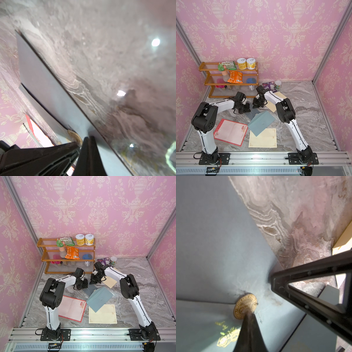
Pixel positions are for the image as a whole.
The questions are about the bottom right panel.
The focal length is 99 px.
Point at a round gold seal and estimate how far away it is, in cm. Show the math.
Pixel: (245, 306)
Opposite edges: (233, 313), (256, 299)
Span in the image = √((256 - 233)² + (313 - 299)²) = 27 px
Real span ≈ 2.5 cm
Depth = focal length × real span / span in the image = 99 × 2.5 / 27 = 9.2 cm
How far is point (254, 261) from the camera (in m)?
0.085
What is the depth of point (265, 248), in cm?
8.7
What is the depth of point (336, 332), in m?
0.067
